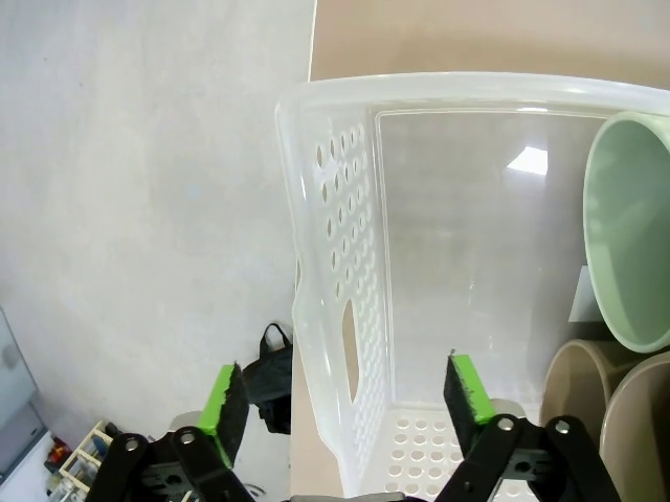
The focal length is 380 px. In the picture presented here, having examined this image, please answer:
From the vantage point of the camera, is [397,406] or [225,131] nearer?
[397,406]

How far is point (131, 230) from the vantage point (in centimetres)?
138.7

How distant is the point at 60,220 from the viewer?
1.48 m

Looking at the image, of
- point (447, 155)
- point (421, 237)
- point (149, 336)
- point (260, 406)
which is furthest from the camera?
point (149, 336)

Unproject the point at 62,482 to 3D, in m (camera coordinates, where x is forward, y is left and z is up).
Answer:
(2.014, 2.130, -1.768)

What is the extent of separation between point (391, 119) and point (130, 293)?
1683 millimetres

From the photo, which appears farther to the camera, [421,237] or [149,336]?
[149,336]

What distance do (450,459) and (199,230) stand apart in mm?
1248

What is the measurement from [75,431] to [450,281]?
12.282 feet

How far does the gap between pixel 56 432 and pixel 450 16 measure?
4446 millimetres

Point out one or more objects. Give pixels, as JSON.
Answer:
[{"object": "white perforated plastic basket", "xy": [324, 241]}]

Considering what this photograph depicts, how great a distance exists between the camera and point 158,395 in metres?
1.85

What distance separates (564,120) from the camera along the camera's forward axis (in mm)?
148

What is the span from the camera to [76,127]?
124.9cm

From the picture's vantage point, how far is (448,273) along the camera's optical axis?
0.20m

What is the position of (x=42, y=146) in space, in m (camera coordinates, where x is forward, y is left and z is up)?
(1.336, 1.356, 0.507)

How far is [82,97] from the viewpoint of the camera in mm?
1188

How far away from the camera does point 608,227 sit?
6.14 inches
